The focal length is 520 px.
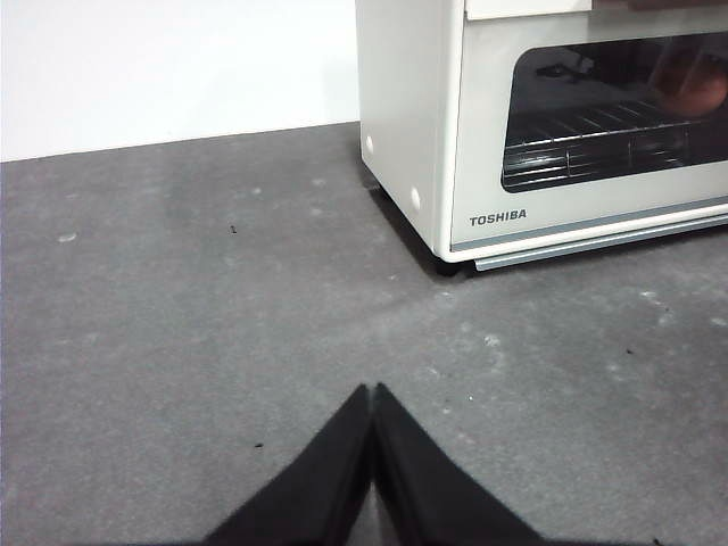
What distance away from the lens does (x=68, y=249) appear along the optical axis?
44.2 cm

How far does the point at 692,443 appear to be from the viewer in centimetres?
25.7

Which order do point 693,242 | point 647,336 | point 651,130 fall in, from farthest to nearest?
1. point 693,242
2. point 651,130
3. point 647,336

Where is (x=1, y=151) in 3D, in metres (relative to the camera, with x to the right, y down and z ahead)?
(-0.450, -0.148, 0.628)

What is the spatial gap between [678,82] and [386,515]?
1.038 feet

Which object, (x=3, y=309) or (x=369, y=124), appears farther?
(x=369, y=124)

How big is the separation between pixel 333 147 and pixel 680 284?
1.363 ft

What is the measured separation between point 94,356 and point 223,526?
11.65 inches

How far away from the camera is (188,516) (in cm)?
23.2

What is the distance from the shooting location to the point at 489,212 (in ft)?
1.127

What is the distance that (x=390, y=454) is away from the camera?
8.6cm

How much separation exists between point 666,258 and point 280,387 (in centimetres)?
30.7

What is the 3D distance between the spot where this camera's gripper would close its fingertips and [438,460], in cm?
4.1

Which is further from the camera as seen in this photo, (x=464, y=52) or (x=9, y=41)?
(x=9, y=41)

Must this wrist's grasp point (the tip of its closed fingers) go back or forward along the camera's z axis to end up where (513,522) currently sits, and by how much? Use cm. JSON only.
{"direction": "back", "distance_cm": 5.6}

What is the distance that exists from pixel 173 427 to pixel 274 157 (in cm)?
40.6

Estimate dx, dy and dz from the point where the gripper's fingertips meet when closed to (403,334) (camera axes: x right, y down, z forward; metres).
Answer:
(0.019, 0.010, 0.209)

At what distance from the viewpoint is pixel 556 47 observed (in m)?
0.294

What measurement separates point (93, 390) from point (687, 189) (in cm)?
42.2

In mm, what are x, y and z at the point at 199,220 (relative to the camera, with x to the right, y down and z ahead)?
(-161, -50, 482)

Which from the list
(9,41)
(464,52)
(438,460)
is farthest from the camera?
(9,41)

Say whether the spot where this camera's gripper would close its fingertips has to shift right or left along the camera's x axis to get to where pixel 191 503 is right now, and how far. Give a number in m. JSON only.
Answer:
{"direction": "left", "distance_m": 0.084}

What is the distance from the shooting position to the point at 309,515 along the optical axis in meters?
0.072

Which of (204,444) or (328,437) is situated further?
(204,444)

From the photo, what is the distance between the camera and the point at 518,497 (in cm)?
23.5

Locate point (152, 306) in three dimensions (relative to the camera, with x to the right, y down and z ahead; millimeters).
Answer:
(-156, 23, 368)

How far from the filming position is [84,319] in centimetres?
35.7
